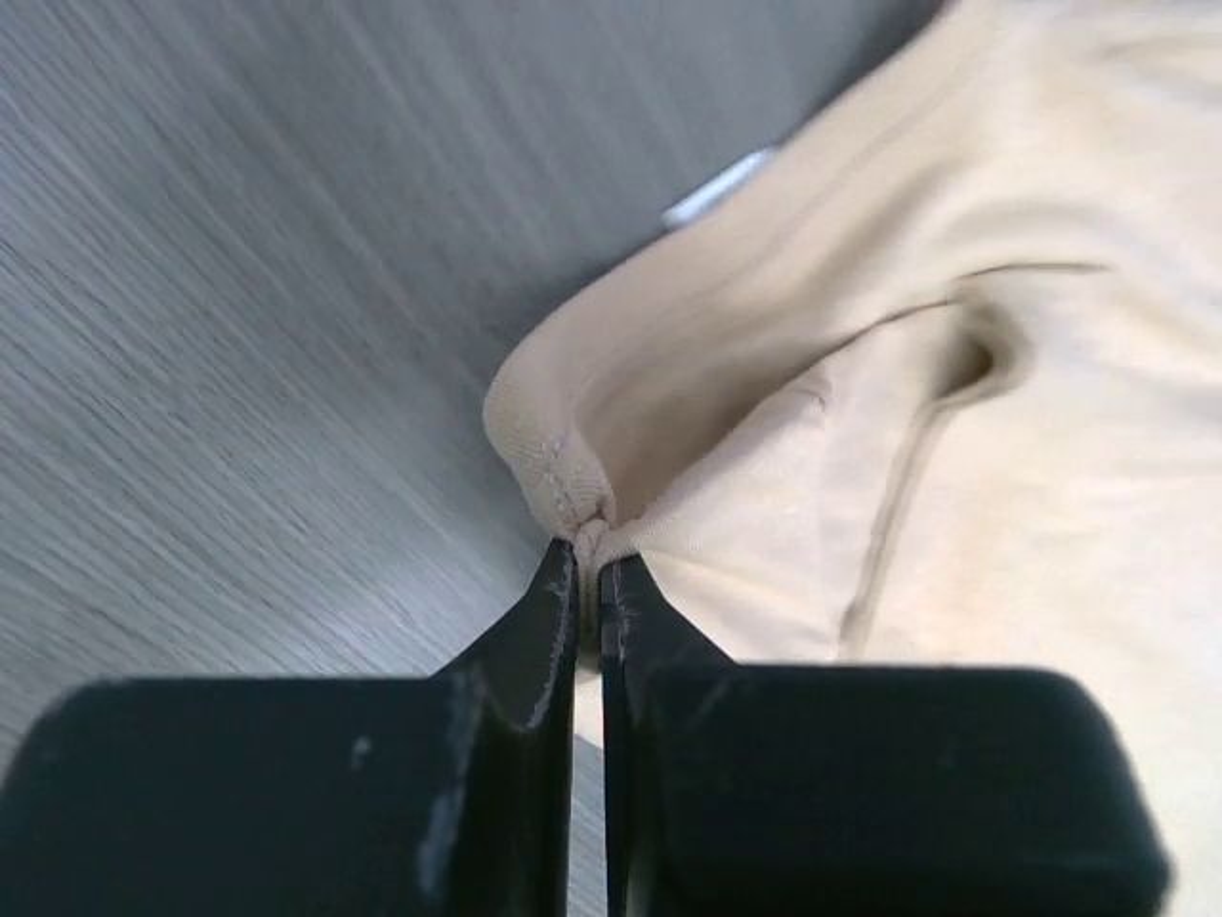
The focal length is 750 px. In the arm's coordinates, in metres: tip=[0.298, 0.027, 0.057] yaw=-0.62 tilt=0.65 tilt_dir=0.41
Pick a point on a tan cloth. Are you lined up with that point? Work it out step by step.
Tan cloth: at (892, 411)
Where the gripper would land if it went straight down: (558, 511)
Offset right in the image ≈ 0.112 m
Offset up in the image ≈ 0.007 m
Image right, in the arm's axes = (cos(yaw), sin(yaw)) = (cos(-0.62), sin(-0.62)) = (0.814, -0.581)
Image up, in the arm's axes = (-sin(yaw), cos(yaw)) = (0.581, 0.814)
Move = offset right × image right + offset up × image up = 0.112 × (0.814, -0.581) + 0.007 × (0.581, 0.814) = (0.095, -0.059) m
Target = tip + move = (0.298, 0.027) + (0.095, -0.059) = (0.393, -0.032) m
Length of the move = √(0.095² + (-0.059)²) = 0.112 m
Lined up (within 0.02 m)? 0.112 ≥ 0.02, so no
